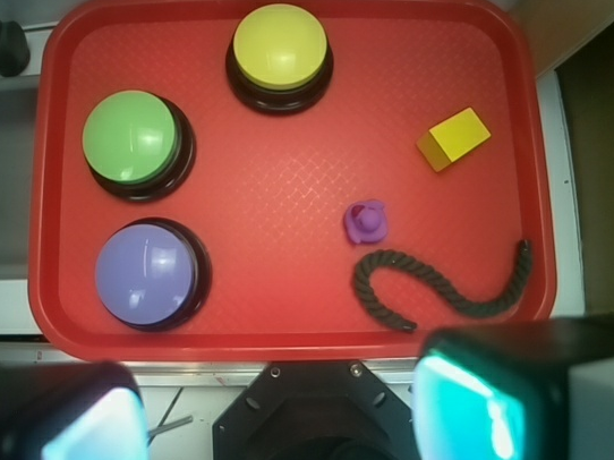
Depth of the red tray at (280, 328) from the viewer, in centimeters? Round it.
Its depth is about 29 cm.

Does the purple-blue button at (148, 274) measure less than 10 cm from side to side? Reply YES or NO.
YES

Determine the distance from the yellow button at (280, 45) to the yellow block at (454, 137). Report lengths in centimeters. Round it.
Approximately 15 cm.

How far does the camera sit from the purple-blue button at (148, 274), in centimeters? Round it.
Estimated at 25 cm.

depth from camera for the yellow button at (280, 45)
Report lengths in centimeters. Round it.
It's roughly 28 cm from the lens.

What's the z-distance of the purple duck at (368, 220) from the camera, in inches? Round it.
11 in or so.

